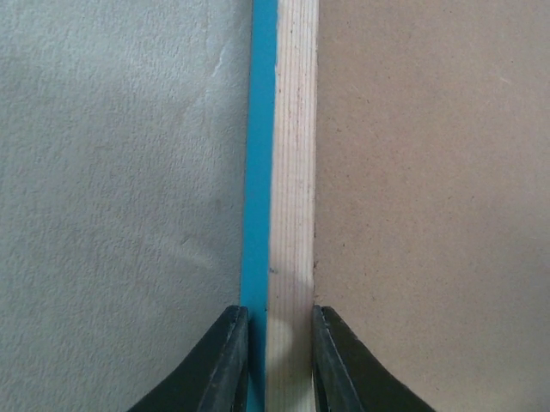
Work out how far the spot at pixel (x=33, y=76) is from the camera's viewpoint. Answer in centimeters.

8.4cm

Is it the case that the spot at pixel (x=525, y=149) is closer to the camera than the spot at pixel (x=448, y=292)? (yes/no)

no

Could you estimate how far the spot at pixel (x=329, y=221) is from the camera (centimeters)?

11.7cm

